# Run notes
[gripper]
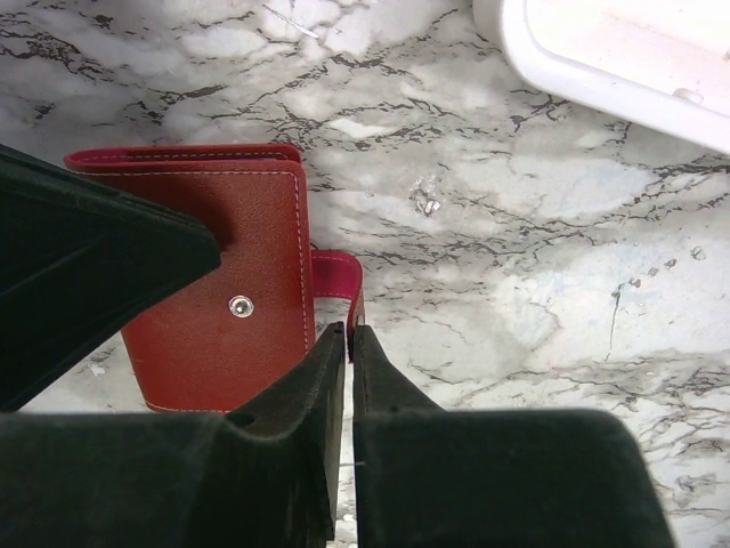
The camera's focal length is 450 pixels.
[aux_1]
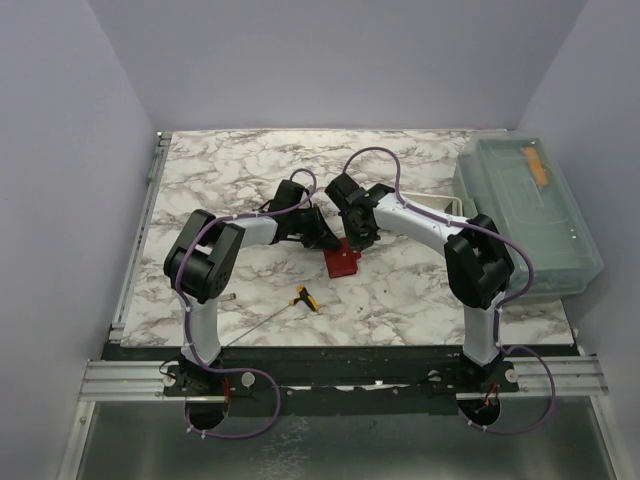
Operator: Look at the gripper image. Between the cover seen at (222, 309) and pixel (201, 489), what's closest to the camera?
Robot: Weighing the cover seen at (222, 309) against pixel (201, 489) for camera distance, the nearer is pixel (201, 489).
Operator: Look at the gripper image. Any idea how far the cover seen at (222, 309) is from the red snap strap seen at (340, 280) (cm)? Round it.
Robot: The straight-line distance between the cover seen at (222, 309) and the red snap strap seen at (340, 280) is 5 centimeters.
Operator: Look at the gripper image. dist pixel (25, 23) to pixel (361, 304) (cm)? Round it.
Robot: The distance separating pixel (25, 23) and pixel (361, 304) is roughly 14 centimeters.
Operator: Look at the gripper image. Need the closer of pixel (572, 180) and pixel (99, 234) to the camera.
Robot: In the depth comparison of pixel (572, 180) and pixel (99, 234), the closer one is pixel (99, 234).
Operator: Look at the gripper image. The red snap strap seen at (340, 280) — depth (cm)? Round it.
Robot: The red snap strap seen at (340, 280) is at a depth of 18 centimeters.
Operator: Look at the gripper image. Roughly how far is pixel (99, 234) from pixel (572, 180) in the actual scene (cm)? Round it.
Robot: The real-world distance between pixel (99, 234) and pixel (572, 180) is approximately 16 centimeters.
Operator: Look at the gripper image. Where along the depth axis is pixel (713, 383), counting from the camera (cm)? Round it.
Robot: Pixel (713, 383) lies at roughly 23 centimeters from the camera.
